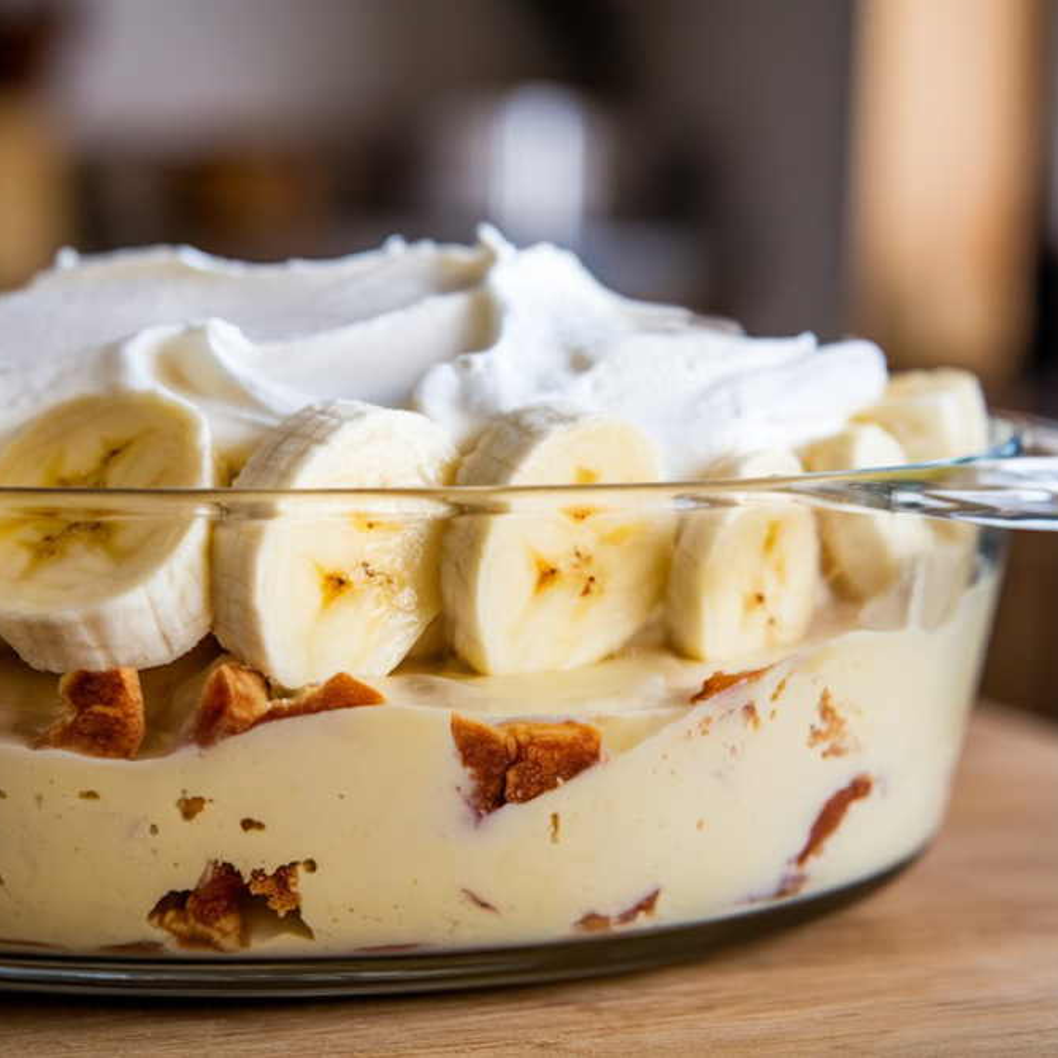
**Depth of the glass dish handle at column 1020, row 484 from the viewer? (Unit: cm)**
Roughly 37.0 cm

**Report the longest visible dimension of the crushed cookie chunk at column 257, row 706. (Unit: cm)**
Roughly 2.3 cm

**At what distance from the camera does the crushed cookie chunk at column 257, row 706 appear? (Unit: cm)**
Roughly 33.6 cm

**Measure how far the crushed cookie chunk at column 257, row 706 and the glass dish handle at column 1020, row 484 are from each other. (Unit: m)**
Roughly 0.112 m

